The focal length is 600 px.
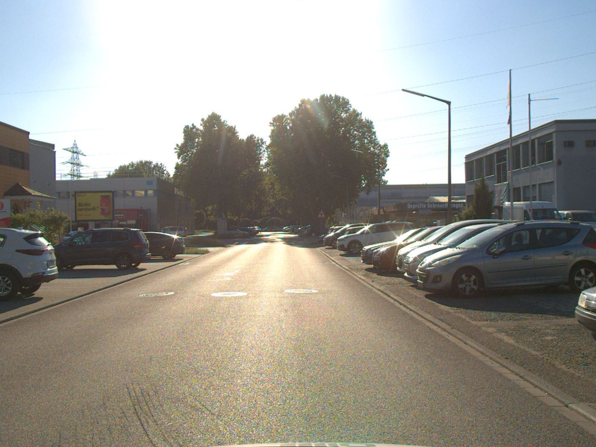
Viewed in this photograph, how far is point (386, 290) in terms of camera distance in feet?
50.2

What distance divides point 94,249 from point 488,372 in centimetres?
2085

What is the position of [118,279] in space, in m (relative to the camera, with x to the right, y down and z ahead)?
(-6.01, 1.80, 20.11)

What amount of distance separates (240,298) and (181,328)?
13.4ft

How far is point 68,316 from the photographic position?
11.6 m

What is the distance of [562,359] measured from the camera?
6.82 meters

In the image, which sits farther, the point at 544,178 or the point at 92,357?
the point at 544,178

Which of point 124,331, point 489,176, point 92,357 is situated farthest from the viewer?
point 489,176

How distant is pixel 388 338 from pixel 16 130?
144ft

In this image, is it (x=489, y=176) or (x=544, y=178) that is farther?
(x=489, y=176)

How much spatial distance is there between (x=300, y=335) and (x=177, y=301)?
5.28 m

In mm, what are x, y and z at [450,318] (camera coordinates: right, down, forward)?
(2579, 1530, 10179)

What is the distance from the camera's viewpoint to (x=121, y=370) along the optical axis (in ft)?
21.7

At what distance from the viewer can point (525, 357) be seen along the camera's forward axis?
7007mm

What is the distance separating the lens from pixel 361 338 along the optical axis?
8.40 m

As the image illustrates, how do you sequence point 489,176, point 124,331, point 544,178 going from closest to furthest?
point 124,331
point 544,178
point 489,176

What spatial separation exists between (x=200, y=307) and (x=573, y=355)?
23.2ft

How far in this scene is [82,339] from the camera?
28.6 ft

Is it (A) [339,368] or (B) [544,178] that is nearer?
(A) [339,368]

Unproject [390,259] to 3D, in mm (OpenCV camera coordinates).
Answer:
(3084, 1143, 20102)

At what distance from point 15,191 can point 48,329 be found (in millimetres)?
38092

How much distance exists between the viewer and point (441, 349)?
25.0 feet

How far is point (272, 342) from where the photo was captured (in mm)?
8068
